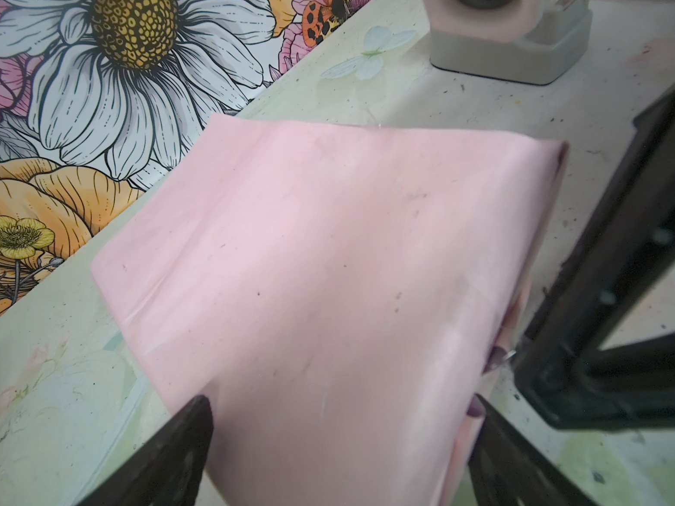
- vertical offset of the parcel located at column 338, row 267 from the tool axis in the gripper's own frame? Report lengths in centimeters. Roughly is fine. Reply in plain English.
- Move the gripper 3cm up.
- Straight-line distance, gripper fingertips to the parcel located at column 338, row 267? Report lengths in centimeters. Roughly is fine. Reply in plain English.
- Estimated at 5cm.
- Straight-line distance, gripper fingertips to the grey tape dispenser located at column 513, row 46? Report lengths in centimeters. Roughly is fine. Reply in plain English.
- Estimated at 26cm.
